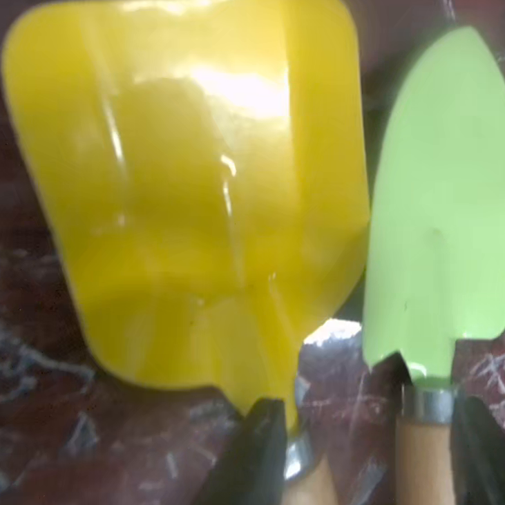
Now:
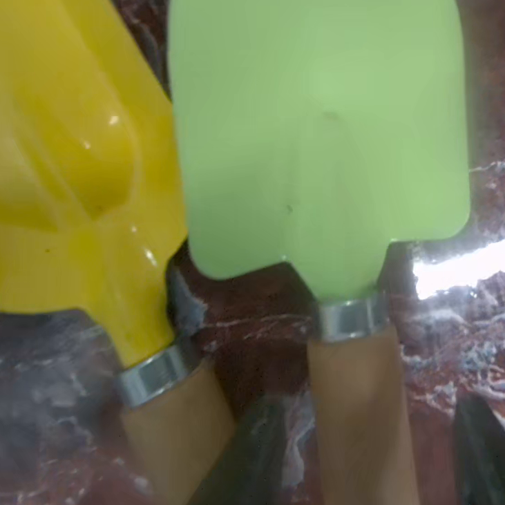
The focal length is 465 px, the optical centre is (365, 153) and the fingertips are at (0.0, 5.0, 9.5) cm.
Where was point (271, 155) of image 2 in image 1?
[400, 260]
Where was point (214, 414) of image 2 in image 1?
[332, 489]
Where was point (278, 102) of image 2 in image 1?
[409, 216]
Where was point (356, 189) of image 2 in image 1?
[448, 295]
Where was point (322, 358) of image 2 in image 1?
[426, 437]
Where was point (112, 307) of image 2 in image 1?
[262, 384]
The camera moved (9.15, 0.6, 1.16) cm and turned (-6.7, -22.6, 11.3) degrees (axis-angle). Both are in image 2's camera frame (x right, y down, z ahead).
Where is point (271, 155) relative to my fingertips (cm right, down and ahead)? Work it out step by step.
Match in image 1: (400, 260)
Lens distortion: small
Corrected for the turn = (400, 260) rotated by (6.7, 22.6, -11.3) degrees = (615, 184)
Parallax in x = 615 - 271 = 344 px
Pixels from centre = 615 - 365 = 250 px
Depth = (focal length × move right - pixels from centre × move ahead) / parallax = (465 × 9.15 - 250 × 1.16) / 344 = (4254.75 - 290) / 344 = 3964.75 / 344 = 11.5 cm
Right of the camera = (x - centre x) × depth / focal length = (271 - 365) × 11.5 / 465 = -2.3 cm
Down from the camera = (y - centre y) × depth / focal length = (155 - 153) × 11.5 / 465 = 0.0 cm
Offset = (right, down, depth) - fingertips = (-2.3, 0.0, 11.5) - (0.0, 5.0, 9.5) = (-2.3, -5.0, 2.0) cm
Would closing now pinch that exact spot? no
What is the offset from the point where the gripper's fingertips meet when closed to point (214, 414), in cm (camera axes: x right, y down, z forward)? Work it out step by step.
Match in image 1: (332, 489)
Lens distortion: small
Corrected for the turn = (332, 489) rotated by (6.7, 22.6, -11.3) degrees = (579, 416)
Parallax in x = 579 - 214 = 365 px
Pixels from centre = 579 - 365 = 214 px
Depth = (focal length × move right - pixels from centre × move ahead) / parallax = (465 × 9.15 - 214 × 1.16) / 365 = (4254.75 - 248.24) / 365 = 4006.51 / 365 = 11.0 cm
Right of the camera ≈ -3.6 cm
Down from the camera ≈ 5.8 cm
Offset = (right, down, depth) - fingertips = (-3.6, 5.8, 11.0) - (0.0, 5.0, 9.5) = (-3.6, 0.8, 1.5) cm
Would closing now pinch that exact spot? maybe
